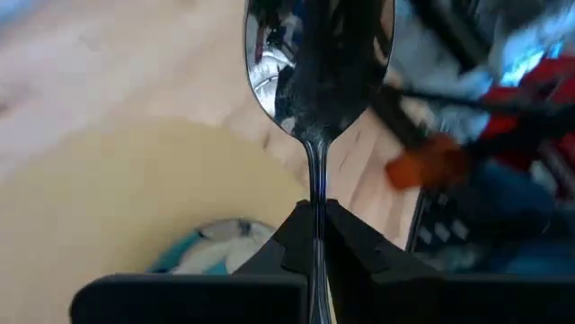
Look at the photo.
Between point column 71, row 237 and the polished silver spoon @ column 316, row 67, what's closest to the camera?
the polished silver spoon @ column 316, row 67
